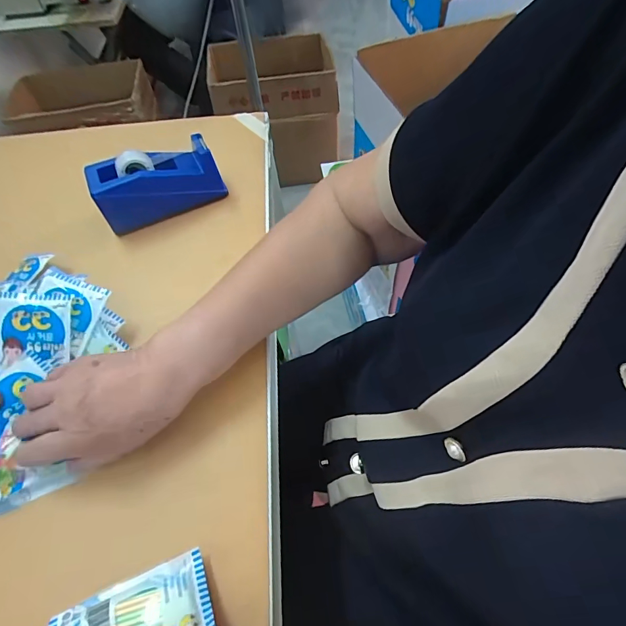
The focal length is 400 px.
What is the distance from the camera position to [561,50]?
188mm

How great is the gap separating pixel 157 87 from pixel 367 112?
137.9 cm

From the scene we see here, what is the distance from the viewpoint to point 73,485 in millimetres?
341

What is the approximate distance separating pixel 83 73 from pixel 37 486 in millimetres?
1331

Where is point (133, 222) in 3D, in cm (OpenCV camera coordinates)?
(-22.3, -11.2, 49.9)

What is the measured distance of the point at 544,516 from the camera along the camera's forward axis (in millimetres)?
198

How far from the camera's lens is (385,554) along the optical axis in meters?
0.343

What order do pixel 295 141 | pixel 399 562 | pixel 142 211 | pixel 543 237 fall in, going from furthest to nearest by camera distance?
pixel 295 141, pixel 142 211, pixel 399 562, pixel 543 237

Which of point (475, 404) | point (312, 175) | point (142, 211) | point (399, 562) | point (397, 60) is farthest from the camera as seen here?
point (312, 175)

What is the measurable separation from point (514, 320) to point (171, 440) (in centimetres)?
28.7

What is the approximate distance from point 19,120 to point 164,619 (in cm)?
132.5

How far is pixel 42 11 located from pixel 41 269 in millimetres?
1256

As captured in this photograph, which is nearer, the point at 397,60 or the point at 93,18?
the point at 397,60

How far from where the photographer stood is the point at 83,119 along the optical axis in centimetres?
113.4

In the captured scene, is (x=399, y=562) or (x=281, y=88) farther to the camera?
(x=281, y=88)

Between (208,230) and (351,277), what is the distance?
0.718 feet

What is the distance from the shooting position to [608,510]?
0.175m

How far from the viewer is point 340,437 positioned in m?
0.423

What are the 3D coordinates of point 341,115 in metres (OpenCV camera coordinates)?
(0.106, -0.735, 1.497)

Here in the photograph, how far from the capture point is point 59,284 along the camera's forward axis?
39.3 centimetres

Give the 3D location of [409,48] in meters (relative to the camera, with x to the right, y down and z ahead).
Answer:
(0.151, -0.412, 0.628)

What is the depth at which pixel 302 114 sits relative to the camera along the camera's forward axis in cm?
125.9

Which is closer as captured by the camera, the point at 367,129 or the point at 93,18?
the point at 367,129
